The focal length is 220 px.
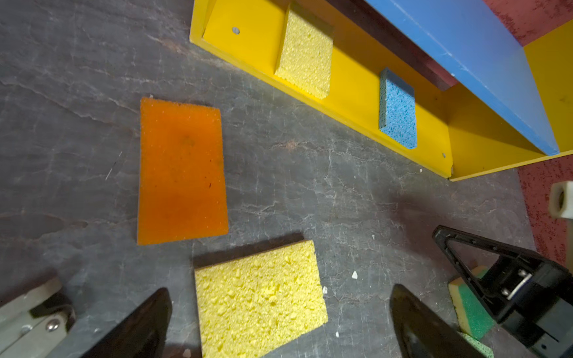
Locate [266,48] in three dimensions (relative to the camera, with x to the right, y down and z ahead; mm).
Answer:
(-26, -156, 278)

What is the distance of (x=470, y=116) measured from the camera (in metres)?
0.439

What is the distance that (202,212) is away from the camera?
188 millimetres

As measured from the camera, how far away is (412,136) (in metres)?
0.372

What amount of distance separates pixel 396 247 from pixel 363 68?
0.899 ft

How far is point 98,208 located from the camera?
16.9cm

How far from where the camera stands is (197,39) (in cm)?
23.7

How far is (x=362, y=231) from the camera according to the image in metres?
0.300

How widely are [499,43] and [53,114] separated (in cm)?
53.2

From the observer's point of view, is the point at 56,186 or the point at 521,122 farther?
the point at 521,122

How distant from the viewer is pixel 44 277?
147mm

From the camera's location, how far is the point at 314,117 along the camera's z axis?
12.13 inches

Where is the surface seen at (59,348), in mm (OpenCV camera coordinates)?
(-149, 104, 144)

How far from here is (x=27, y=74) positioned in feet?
0.544

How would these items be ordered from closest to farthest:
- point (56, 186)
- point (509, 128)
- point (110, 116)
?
point (56, 186)
point (110, 116)
point (509, 128)

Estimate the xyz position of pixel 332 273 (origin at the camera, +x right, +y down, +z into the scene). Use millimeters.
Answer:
(53, 102, 262)

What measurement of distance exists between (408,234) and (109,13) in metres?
0.449

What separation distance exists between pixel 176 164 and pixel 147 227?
0.052 meters

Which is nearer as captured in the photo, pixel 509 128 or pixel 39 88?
pixel 39 88

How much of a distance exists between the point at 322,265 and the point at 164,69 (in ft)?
0.857

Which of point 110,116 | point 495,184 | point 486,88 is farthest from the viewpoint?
point 495,184

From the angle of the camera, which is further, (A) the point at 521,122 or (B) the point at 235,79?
(A) the point at 521,122

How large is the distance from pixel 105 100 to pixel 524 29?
73.5cm
